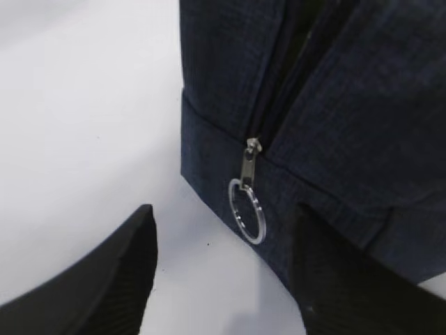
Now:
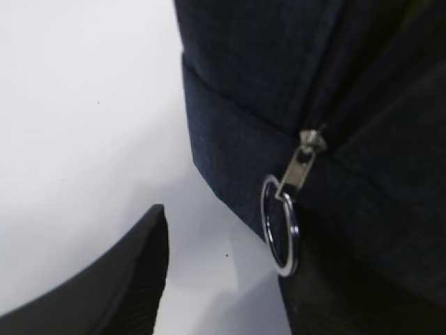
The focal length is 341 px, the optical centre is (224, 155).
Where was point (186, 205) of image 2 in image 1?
[176, 211]
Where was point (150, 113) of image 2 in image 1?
[144, 144]
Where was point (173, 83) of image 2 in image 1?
[162, 121]
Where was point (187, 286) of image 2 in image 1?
[178, 270]
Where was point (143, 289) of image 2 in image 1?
on the gripper
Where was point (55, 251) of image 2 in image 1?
[69, 251]
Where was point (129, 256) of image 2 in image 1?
on the gripper
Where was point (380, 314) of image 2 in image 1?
on the gripper
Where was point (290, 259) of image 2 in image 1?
on the gripper
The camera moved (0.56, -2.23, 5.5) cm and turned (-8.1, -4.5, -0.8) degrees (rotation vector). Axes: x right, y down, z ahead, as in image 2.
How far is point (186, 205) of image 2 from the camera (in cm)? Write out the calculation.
Same point in image 1: (176, 211)
Lens distortion: small
Without the rotation = (176, 211) rotated by (8.1, 4.5, 0.8) degrees = (203, 162)
Disparity in y = 162 - 205 = -43 px
Pixels from centre = 162 - 155 = 7 px
Depth = (focal length * move down - pixels from centre * move ahead) / disparity = (341 * (-2.23) - 7 * 5.5) / (-43) = (-760.43 - 38.5) / (-43) = -798.93 / (-43) = 18.6 cm
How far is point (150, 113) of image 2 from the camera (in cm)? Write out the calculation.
Same point in image 1: (144, 144)
Lens distortion: small
Without the rotation = (144, 144) rotated by (8.1, 4.5, 0.8) degrees = (171, 95)
Disparity in x = 171 - 150 = 21 px
Pixels from centre = 171 - 224 = -53 px
Depth = (focal length * move right - pixels from centre * move ahead) / disparity = (341 * 0.56 - (-53) * 5.5) / 21 = (190.96 - (-291.5)) / 21 = 482.46 / 21 = 23.0 cm
